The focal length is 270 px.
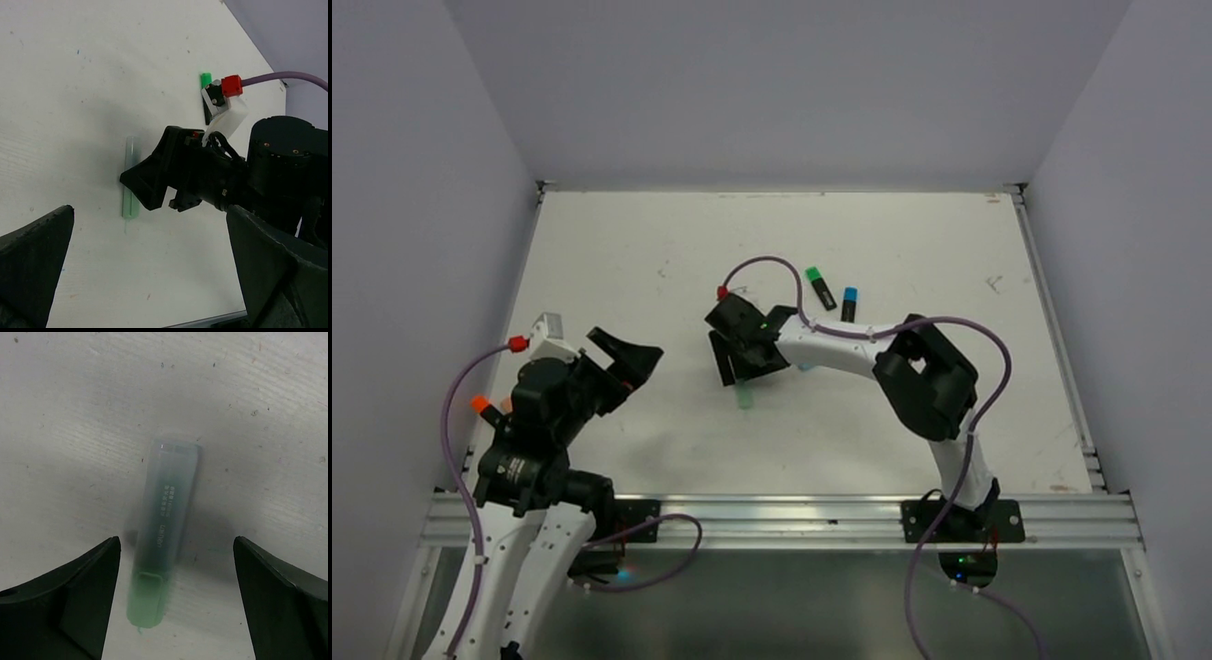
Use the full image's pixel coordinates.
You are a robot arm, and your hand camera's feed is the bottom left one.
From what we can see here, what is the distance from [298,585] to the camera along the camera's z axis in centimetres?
8.0

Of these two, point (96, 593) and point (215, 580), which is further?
point (215, 580)

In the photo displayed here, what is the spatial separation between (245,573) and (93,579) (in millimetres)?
67

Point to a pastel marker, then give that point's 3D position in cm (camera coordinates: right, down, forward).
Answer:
[168,496], at (0.2, 0.0, 13.7)

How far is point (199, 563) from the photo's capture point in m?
0.161

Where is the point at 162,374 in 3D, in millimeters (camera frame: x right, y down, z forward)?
(0, -57, 127)

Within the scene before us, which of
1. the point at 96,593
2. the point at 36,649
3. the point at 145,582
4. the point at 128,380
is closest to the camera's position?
the point at 36,649

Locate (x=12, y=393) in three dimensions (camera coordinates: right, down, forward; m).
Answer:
(-0.077, -0.052, 0.141)

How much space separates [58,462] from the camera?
15.0 centimetres

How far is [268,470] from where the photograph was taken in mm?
135

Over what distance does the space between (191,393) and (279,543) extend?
9.5 cm

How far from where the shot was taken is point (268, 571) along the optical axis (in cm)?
9.3

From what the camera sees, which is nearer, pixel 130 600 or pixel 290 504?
pixel 290 504

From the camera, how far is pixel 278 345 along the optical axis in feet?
0.379

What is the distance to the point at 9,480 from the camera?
0.159 m

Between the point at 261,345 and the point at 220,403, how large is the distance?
0.098 ft

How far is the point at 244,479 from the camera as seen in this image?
0.456ft

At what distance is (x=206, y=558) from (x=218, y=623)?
0.053 metres
